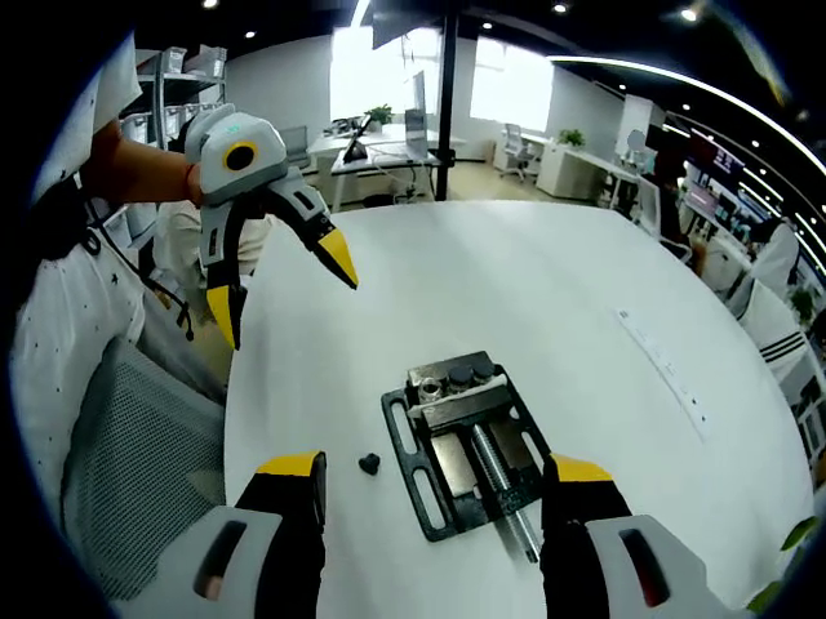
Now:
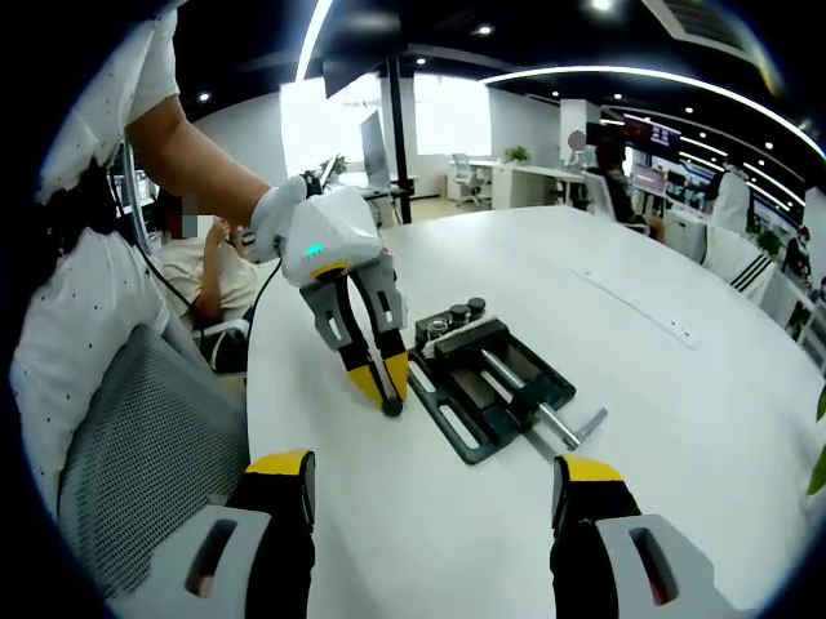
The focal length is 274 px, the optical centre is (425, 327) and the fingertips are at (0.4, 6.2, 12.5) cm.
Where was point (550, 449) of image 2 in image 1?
[516, 545]
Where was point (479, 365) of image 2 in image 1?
[468, 439]
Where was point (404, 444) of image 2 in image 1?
[372, 504]
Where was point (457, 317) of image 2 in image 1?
[455, 383]
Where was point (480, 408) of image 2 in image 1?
[453, 495]
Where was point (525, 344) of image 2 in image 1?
[529, 412]
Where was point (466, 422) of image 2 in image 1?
[438, 497]
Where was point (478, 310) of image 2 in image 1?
[482, 376]
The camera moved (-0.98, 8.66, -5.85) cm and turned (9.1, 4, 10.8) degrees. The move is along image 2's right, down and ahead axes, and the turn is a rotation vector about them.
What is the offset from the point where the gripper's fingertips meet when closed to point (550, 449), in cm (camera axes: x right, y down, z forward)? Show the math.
Same point in image 1: (516, 545)
Lens distortion: too large to triangulate
Depth ≈ 21.0 cm
Right of the camera ≈ 11.1 cm
Down from the camera ≈ 10.9 cm
From the fingertips = (right, down, depth) - fingertips = (11.1, 10.9, 21.0) - (0.4, 6.2, 12.5) = (10.7, 4.7, 8.5) cm
Would the fingertips close on that exact spot? no
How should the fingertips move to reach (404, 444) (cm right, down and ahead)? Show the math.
Same point in image 1: (372, 504)
Lens distortion: too large to triangulate
Depth ≈ 22.8 cm
Right of the camera ≈ -1.9 cm
Down from the camera ≈ 10.4 cm
From the fingertips = (right, down, depth) - fingertips = (-1.9, 10.4, 22.8) - (0.4, 6.2, 12.5) = (-2.3, 4.2, 10.3) cm
Would the fingertips close on that exact spot? no
